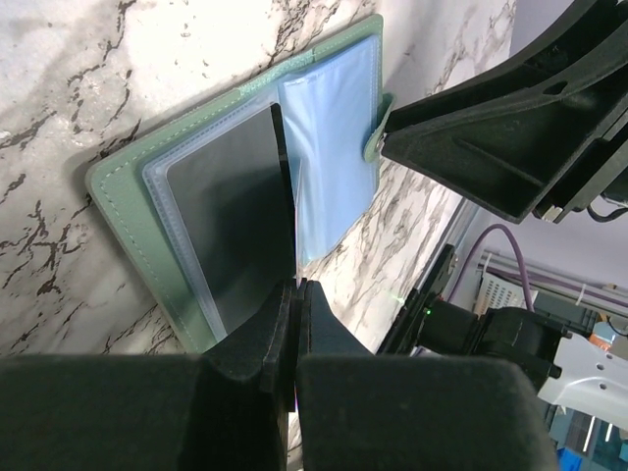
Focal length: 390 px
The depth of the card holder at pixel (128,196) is 0.108 m.
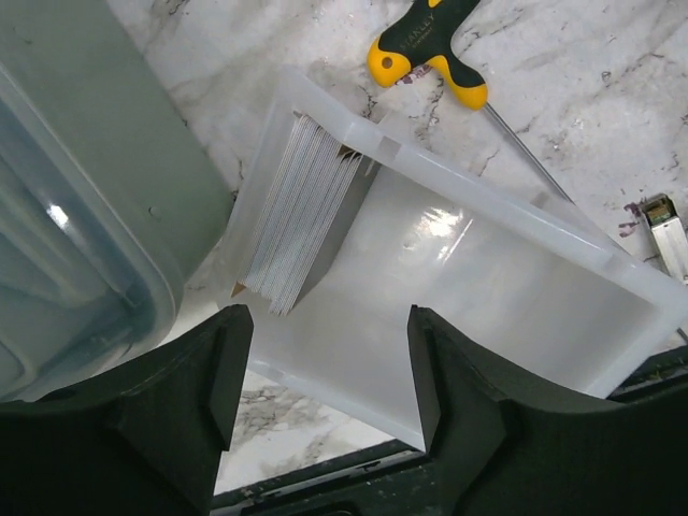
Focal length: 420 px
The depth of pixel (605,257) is 0.145 m.
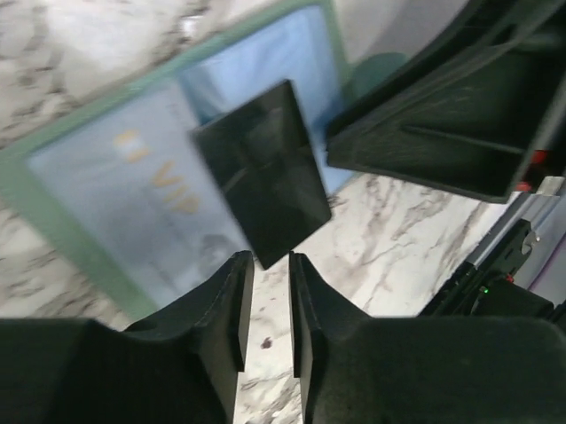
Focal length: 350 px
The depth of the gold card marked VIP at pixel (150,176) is 0.151 m.
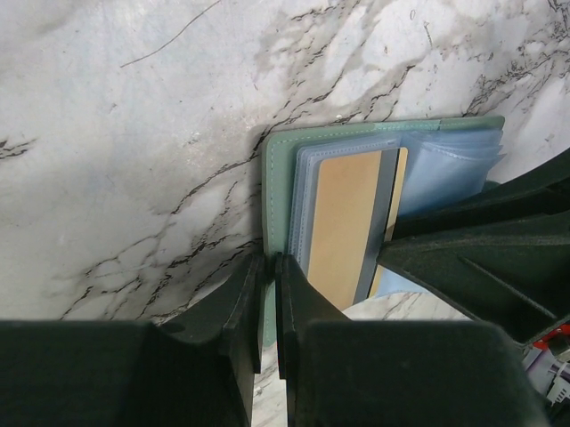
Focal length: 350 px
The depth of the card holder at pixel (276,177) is 0.138 m.
